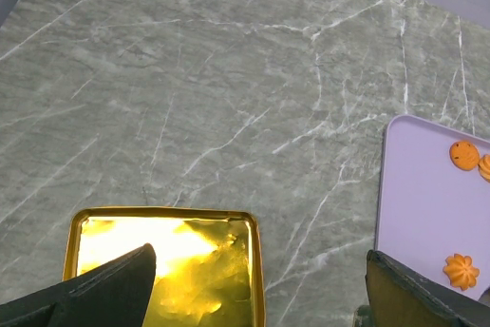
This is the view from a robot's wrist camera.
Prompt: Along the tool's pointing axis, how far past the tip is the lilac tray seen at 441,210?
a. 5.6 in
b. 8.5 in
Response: b

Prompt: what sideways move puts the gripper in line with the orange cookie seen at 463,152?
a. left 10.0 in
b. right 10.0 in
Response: b

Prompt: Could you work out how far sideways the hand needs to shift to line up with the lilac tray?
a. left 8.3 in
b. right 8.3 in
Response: b

